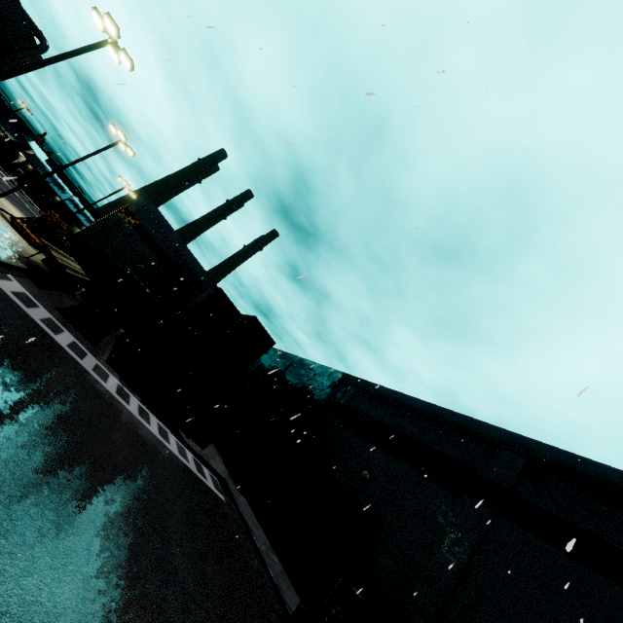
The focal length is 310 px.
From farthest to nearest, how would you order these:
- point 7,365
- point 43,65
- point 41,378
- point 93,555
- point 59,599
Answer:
point 43,65 > point 41,378 > point 7,365 > point 93,555 > point 59,599

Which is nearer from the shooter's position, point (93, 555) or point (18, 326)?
point (93, 555)

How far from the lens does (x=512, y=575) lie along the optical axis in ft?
33.3

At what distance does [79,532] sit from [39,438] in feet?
7.61

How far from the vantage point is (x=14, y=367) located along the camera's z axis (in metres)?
7.91

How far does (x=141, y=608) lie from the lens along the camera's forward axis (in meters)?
5.38

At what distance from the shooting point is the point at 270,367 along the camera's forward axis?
34219 millimetres

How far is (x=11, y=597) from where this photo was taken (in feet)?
12.2

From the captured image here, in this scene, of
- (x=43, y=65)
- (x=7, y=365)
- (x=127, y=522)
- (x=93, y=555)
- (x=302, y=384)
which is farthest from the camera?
(x=302, y=384)

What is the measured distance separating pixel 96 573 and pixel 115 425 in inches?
259

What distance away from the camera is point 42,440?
260 inches

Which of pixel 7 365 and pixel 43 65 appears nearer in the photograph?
pixel 7 365

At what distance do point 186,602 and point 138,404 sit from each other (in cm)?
1112

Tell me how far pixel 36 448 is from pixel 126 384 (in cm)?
1144

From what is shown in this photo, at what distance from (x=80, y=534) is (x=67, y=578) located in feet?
3.30

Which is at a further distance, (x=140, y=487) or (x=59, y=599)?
(x=140, y=487)

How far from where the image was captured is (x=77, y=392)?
33.4ft

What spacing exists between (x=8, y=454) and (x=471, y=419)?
16753mm

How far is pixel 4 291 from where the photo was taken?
11.5m

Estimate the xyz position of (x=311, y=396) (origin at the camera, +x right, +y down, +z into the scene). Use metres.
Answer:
(0.04, 6.92, 25.30)

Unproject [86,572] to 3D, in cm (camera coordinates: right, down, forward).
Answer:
(-358, 416, 495)

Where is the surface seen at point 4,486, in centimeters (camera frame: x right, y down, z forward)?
(-480, 273, 487)

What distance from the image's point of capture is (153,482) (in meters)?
9.94
